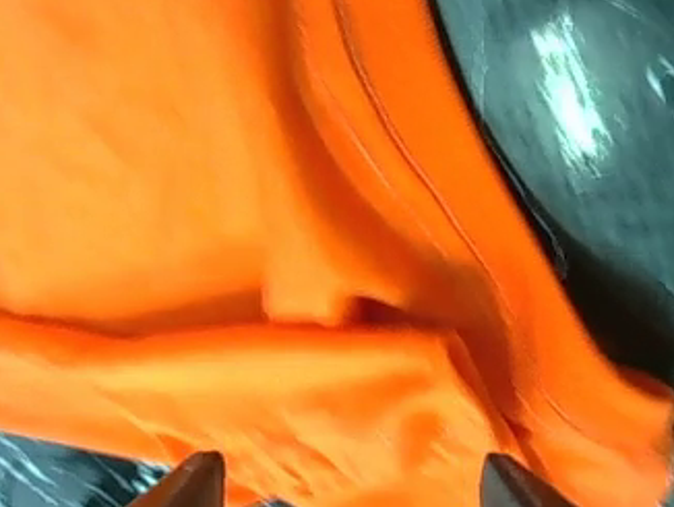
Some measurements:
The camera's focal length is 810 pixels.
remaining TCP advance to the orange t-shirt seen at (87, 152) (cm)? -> 11.4 cm.
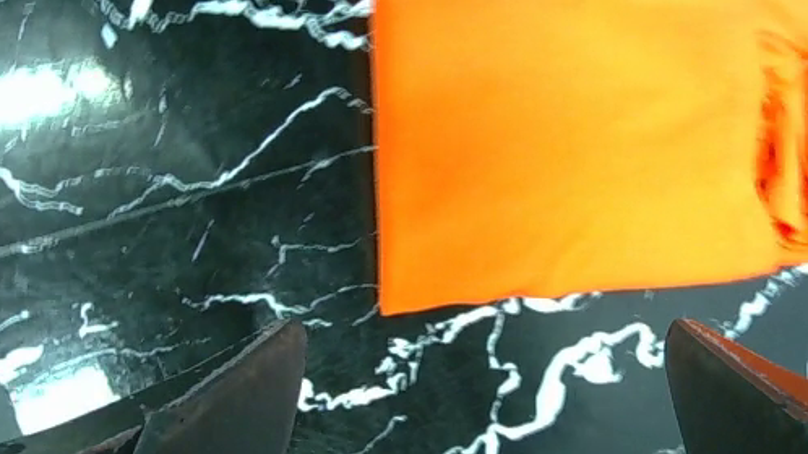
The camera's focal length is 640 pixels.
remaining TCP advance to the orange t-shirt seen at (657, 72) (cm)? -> 16.0 cm.
